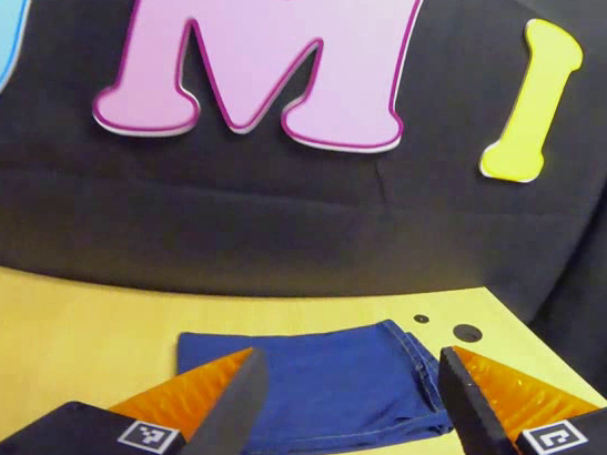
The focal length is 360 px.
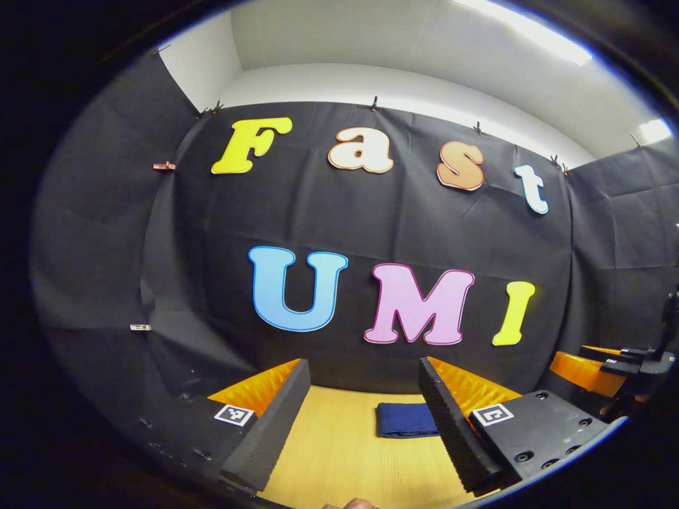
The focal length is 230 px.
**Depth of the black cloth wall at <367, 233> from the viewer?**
726 millimetres.

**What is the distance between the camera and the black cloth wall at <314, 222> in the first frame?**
488 millimetres or so.

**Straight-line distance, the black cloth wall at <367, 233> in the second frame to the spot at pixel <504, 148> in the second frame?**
Around 784 millimetres.

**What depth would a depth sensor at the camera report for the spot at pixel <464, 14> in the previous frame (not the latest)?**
The depth is 344 millimetres.

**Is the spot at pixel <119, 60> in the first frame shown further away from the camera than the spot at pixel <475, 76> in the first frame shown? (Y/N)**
N

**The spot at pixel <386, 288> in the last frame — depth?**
Looks like 711 millimetres.

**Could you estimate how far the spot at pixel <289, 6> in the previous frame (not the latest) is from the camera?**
318 millimetres from the camera.

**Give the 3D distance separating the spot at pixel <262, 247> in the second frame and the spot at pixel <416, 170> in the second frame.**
~618 millimetres

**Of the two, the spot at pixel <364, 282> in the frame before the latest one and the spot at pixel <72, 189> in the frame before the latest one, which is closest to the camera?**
The spot at pixel <72, 189> in the frame before the latest one is in front.

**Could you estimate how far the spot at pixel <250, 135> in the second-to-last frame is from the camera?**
403 millimetres from the camera.

